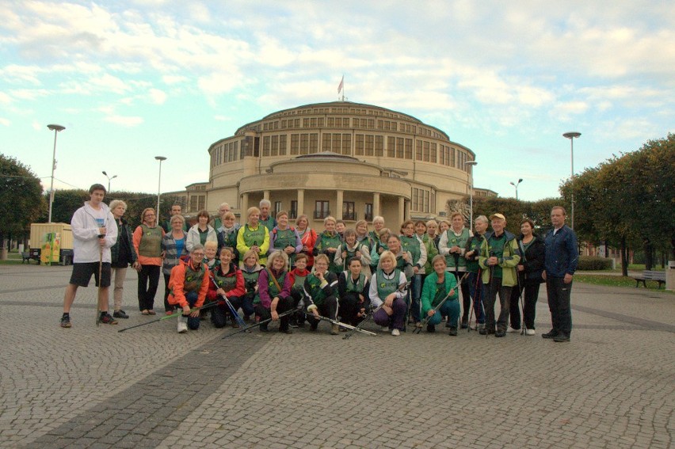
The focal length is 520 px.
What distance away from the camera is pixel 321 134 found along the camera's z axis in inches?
2896

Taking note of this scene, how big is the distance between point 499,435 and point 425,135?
77.0 meters

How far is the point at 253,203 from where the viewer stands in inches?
2473

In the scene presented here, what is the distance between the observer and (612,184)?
3022 centimetres

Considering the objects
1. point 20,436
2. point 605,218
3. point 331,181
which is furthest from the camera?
point 331,181

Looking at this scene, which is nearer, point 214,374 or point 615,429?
point 615,429

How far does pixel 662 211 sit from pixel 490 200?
132ft

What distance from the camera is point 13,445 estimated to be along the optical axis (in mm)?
3475

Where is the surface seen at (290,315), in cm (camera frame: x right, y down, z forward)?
(-80, 154, 884)

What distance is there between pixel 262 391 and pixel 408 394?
54.2 inches

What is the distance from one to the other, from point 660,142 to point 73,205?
57135 millimetres

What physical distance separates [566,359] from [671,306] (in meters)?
10.9

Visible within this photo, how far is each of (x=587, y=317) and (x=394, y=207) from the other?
50.5 m

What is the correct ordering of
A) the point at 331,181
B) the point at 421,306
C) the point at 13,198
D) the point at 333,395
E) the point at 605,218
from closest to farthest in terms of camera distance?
the point at 333,395 → the point at 421,306 → the point at 605,218 → the point at 13,198 → the point at 331,181

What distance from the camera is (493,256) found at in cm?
893

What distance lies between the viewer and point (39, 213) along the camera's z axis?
40219mm

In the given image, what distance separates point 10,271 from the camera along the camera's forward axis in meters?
24.8

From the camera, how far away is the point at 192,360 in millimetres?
6141

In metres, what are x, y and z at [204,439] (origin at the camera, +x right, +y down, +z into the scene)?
(-0.94, 1.51, 3.68)

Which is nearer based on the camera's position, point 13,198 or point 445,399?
point 445,399

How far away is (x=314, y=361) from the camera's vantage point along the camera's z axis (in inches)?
248

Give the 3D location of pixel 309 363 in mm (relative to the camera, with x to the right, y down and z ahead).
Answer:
(-333, 1642, 6199)

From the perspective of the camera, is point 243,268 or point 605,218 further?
point 605,218
